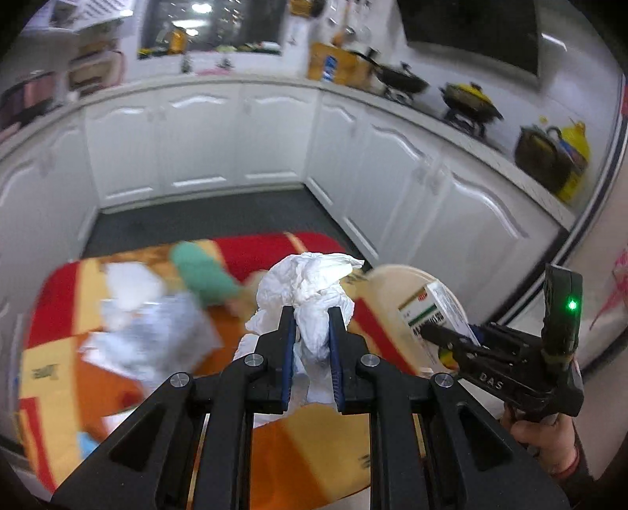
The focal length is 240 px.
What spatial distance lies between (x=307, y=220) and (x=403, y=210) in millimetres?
642

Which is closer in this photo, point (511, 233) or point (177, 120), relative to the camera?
point (511, 233)

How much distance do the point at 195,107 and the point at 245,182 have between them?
589 millimetres

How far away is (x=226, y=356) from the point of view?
25.4 centimetres

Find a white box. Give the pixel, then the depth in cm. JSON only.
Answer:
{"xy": [129, 281], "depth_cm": 22.1}

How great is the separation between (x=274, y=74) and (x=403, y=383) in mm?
2011

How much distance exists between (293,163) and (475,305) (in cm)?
133.0

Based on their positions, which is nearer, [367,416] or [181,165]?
[367,416]

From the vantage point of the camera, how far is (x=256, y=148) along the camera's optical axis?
4.349 ft

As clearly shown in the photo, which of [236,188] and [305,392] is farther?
[236,188]

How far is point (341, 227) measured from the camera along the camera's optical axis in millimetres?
1401

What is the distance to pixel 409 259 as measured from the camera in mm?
911

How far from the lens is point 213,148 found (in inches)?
47.64

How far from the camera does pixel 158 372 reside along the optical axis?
0.159 metres

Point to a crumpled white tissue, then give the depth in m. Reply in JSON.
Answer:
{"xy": [309, 283], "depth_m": 0.127}

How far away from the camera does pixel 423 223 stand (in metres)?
0.812

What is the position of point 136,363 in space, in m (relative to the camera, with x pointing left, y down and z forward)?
(0.149, 0.092, 0.148)

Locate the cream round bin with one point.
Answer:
(392, 310)

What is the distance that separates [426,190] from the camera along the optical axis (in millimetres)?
769

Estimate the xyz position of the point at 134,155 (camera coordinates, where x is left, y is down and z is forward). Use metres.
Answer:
(0.993, -0.554, 0.988)
